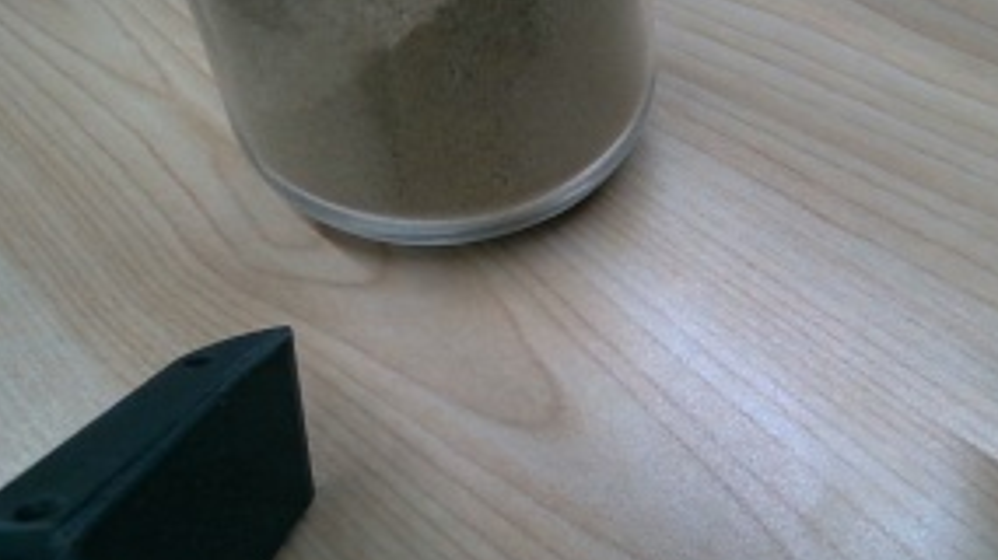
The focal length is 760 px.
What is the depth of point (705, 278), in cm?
14.5
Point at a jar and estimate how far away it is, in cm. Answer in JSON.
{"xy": [418, 8], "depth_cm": 10.8}
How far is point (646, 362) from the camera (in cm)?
13.4
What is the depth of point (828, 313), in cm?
14.0
